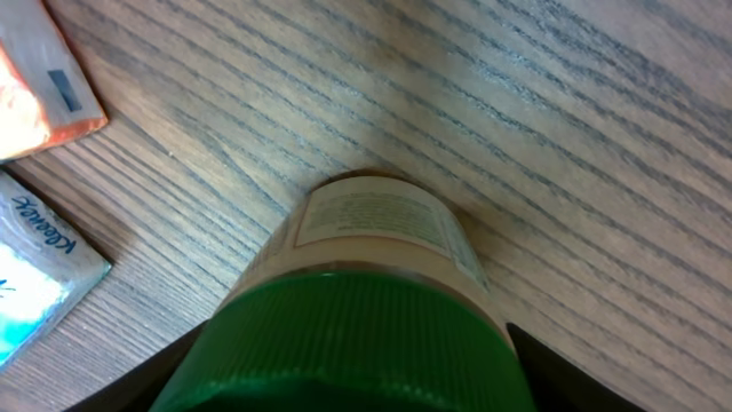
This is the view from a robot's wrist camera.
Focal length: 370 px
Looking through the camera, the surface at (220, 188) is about 127 millimetres away.
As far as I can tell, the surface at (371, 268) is 69 millimetres from the camera.
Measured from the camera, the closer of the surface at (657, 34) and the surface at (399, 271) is the surface at (399, 271).
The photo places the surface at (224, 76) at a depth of 115 millimetres.
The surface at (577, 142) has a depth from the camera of 111 millimetres.
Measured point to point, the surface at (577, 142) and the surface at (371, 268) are 82 millimetres apart.
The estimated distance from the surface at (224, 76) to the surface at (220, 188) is 37 millimetres.
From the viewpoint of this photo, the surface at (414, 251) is 77 millimetres away.
